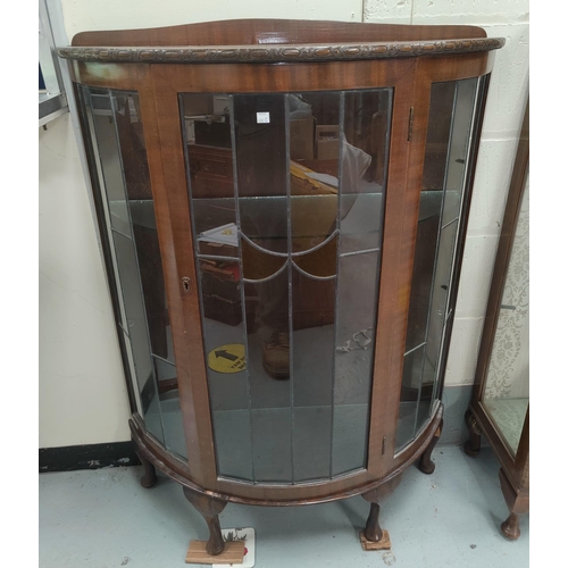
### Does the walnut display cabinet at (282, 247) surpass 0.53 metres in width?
Yes.

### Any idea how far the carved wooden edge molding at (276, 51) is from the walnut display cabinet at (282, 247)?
About 0.44 metres.

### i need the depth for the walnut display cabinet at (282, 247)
About 1.73 metres.

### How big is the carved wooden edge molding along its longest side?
About 0.90 metres.

